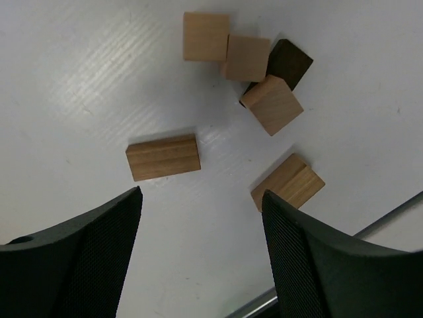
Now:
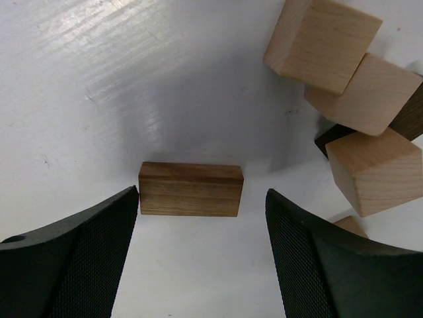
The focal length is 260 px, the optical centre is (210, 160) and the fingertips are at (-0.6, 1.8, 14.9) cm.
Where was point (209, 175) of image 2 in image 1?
[172, 140]
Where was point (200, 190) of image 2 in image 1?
[169, 153]
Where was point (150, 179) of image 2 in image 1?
[133, 151]
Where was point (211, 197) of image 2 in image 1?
[178, 157]
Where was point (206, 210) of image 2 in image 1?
[178, 168]
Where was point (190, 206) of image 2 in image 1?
[166, 167]
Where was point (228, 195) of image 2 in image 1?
[189, 153]
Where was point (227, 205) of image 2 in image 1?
[191, 161]
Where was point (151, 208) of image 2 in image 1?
[140, 175]
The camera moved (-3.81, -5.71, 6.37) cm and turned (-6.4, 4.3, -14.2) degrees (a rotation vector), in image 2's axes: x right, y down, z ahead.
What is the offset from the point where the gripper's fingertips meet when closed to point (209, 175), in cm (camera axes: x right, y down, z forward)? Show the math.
Same point in image 1: (172, 140)
Lens distortion: small
With the camera's turn undone = (172, 140) rotated by (6.4, -4.3, 14.2) degrees = (161, 99)
Parallax in y = 99 - 175 = -76 px
Pixels from centre = 99 - 160 = -61 px
Depth = (focal length * move down - pixels from centre * move ahead) / parallax = (260 * (-5.71) - (-61) * 6.37) / (-76) = (-1484.6 - (-388.57)) / (-76) = -1096.03 / (-76) = 14.4 cm
Right of the camera = (x - centre x) * depth / focal length = (209 - 210) * 14.4 / 260 = -0.1 cm
Down from the camera = (y - centre y) * depth / focal length = (175 - 160) * 14.4 / 260 = 0.8 cm
From the fingertips = (right, down, depth) - fingertips = (-0.1, 0.8, 14.4) - (-0.6, 1.8, 14.9) = (0.5, -1.0, -0.5) cm
Between the fingers? maybe
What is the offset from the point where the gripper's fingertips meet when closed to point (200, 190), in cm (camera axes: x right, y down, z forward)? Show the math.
Same point in image 1: (169, 153)
Lens distortion: small
With the camera's turn undone = (169, 153) rotated by (6.4, -4.3, 14.2) degrees = (155, 111)
Parallax in y = 111 - 190 = -79 px
Pixels from centre = 111 - 160 = -49 px
Depth = (focal length * move down - pixels from centre * move ahead) / parallax = (260 * (-5.71) - (-49) * 6.37) / (-79) = (-1484.6 - (-312.13)) / (-79) = -1172.47 / (-79) = 14.8 cm
Right of the camera = (x - centre x) * depth / focal length = (200 - 210) * 14.8 / 260 = -0.6 cm
Down from the camera = (y - centre y) * depth / focal length = (190 - 160) * 14.8 / 260 = 1.7 cm
From the fingertips = (right, down, depth) - fingertips = (-0.6, 1.7, 14.8) - (-0.6, 1.8, 14.9) = (0.0, -0.1, -0.1) cm
Between the fingers? yes
